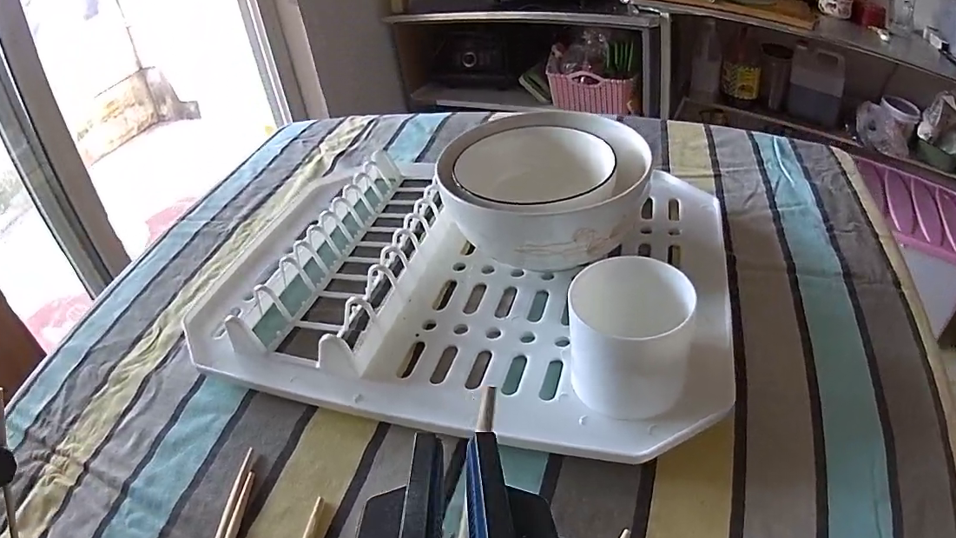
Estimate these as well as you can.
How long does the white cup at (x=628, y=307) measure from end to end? It comes to about 8.8 centimetres.
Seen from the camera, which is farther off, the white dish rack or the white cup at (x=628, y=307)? The white dish rack is the more distant one.
